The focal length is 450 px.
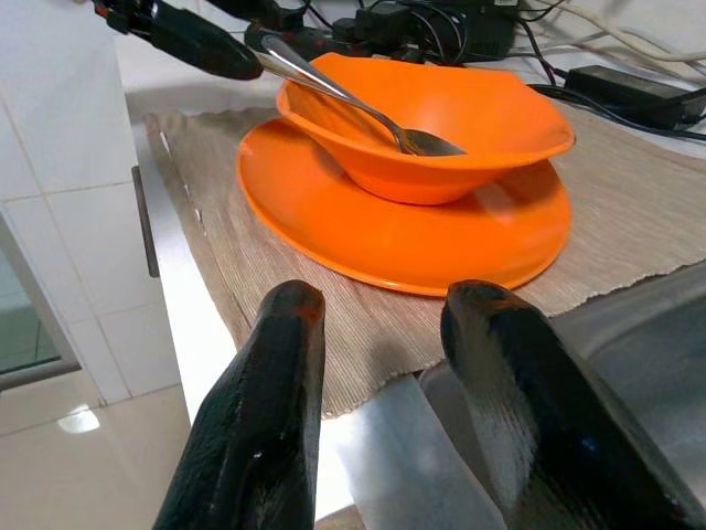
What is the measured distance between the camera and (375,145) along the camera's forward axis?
32.1cm

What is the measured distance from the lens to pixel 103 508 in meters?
0.835

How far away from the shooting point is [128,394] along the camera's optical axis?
102.4cm

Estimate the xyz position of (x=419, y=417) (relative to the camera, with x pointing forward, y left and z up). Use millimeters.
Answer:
(161, -25, -56)

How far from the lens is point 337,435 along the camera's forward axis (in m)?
0.154

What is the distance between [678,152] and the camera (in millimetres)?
399

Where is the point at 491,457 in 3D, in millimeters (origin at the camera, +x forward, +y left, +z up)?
(81, -26, -36)

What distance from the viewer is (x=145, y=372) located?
39.06 inches

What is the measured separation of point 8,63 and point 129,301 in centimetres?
44.9

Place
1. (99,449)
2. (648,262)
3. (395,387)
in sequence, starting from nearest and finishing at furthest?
1. (395,387)
2. (648,262)
3. (99,449)

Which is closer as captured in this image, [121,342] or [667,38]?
[667,38]

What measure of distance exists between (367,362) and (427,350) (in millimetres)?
27

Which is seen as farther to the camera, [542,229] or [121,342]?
[121,342]

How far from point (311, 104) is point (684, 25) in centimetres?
41.8

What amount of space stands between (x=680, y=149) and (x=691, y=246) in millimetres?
195

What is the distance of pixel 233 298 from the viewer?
21.4 centimetres

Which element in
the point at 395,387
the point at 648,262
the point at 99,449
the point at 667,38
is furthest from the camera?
the point at 99,449

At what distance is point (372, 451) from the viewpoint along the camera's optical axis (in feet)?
0.493

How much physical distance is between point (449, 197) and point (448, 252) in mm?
42

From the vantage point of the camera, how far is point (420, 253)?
241mm

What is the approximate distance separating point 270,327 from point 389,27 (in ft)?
1.673

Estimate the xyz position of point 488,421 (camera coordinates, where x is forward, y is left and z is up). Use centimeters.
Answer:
(8.1, -2.5, -2.9)

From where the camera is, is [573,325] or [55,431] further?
[55,431]
